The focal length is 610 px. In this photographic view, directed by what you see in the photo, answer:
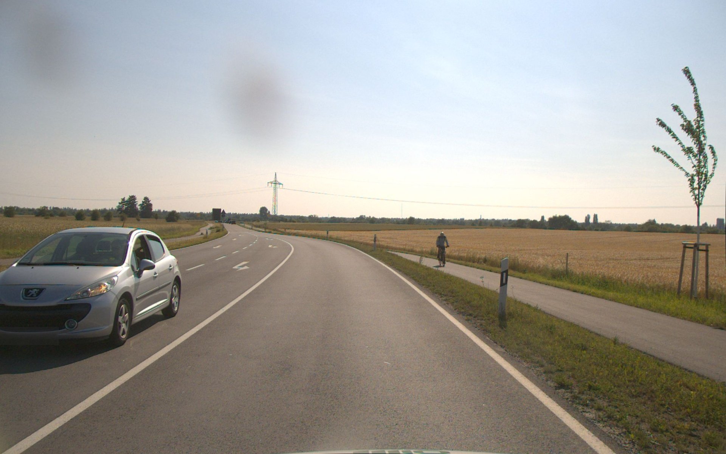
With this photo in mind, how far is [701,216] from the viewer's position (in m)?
17.4

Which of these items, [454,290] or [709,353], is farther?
[454,290]

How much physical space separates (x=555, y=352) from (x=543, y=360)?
47 centimetres

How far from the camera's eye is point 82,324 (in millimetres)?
7303

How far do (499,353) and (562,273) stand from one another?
19.1 meters

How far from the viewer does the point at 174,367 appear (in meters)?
6.66

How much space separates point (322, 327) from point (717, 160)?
45.2 ft

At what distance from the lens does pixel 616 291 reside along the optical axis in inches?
764

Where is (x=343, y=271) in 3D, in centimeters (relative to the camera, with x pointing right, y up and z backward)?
(-85, -154, -2035)

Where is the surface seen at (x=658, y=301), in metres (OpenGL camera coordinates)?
(7.46, -1.92, -15.76)

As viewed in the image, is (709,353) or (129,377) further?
(709,353)

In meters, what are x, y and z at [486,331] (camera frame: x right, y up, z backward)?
(1.77, -1.54, -9.15)

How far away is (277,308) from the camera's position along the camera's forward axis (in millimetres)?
11482

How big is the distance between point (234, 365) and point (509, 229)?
5835 mm

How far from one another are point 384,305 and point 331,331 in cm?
306

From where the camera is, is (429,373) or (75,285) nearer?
(429,373)

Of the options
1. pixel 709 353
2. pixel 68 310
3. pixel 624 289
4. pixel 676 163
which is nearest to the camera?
pixel 68 310

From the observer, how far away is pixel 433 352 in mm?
7594

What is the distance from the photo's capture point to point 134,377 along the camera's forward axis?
243 inches

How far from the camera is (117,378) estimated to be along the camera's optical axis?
20.0 feet

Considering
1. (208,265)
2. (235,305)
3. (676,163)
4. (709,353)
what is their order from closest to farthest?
(709,353)
(235,305)
(676,163)
(208,265)

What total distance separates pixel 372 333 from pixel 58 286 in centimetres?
415

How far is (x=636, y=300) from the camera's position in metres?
16.7
